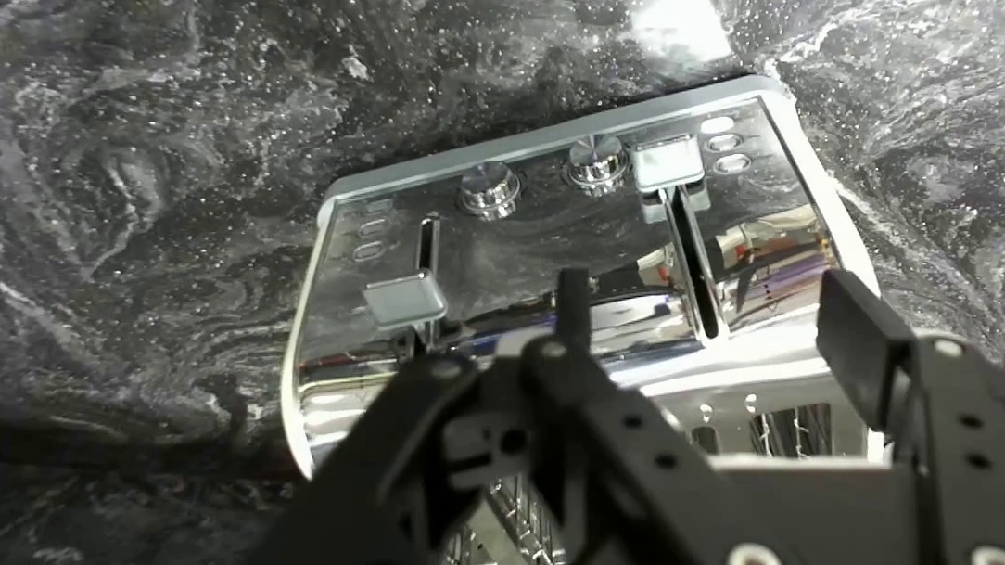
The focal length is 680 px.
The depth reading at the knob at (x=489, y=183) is 33.6 cm.
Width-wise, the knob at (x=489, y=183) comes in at 2.9 cm.
